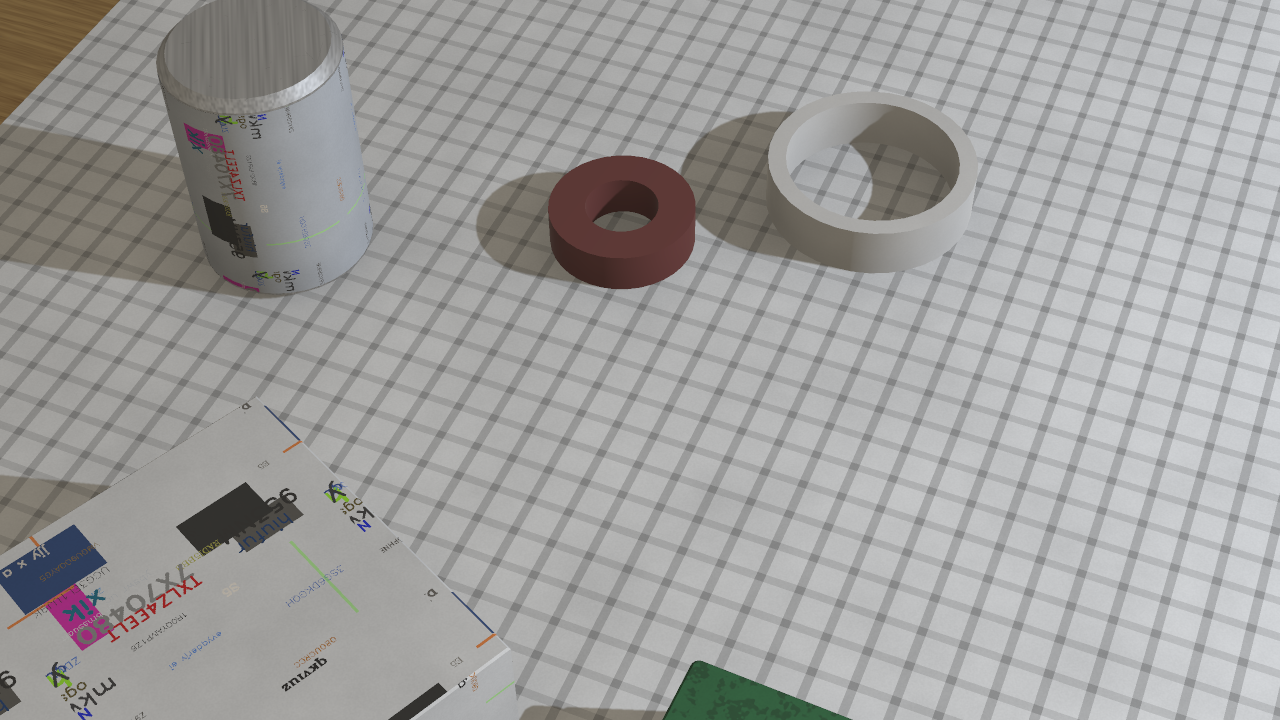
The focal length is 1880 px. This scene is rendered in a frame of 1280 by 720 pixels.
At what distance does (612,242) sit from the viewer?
799mm

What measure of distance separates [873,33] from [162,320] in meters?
0.368

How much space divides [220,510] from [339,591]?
5.6 centimetres

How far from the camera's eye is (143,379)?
777 mm

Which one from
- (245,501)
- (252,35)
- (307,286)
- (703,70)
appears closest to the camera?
(245,501)

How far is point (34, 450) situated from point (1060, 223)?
1.463 ft

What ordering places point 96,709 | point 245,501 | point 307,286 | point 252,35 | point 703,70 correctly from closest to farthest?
1. point 96,709
2. point 245,501
3. point 252,35
4. point 307,286
5. point 703,70

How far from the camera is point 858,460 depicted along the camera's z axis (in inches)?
29.29

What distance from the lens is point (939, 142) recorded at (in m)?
0.843

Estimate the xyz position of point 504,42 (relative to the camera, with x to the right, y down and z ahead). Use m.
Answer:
(-0.066, -0.155, 0.918)

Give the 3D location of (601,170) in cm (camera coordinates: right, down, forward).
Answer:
(-1.7, -8.4, 82.9)

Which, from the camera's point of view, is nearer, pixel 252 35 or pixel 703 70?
pixel 252 35

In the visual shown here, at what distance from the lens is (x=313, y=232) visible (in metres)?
0.781

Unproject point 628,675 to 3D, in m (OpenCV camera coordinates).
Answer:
(-0.004, 0.114, 0.680)

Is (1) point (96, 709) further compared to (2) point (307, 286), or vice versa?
(2) point (307, 286)

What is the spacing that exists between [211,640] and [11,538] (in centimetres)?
15.1

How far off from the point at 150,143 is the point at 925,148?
358mm

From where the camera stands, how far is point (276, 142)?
2.425 feet

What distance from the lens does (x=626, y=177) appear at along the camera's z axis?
0.826m

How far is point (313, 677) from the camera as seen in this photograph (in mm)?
605

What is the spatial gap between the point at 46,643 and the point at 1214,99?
578mm

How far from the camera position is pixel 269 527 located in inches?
25.39
